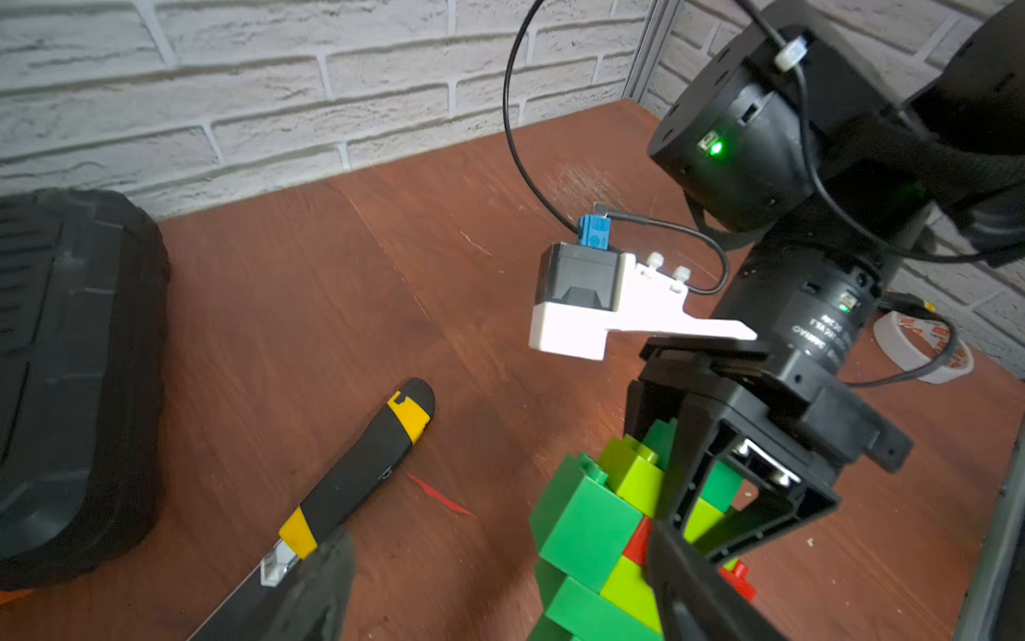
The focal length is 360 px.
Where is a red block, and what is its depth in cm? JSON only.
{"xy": [635, 553], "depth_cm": 16.2}
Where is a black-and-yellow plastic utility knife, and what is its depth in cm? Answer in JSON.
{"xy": [364, 466], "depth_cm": 27.0}
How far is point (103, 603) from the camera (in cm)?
22.1
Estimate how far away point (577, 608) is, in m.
0.16
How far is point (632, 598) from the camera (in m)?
0.16
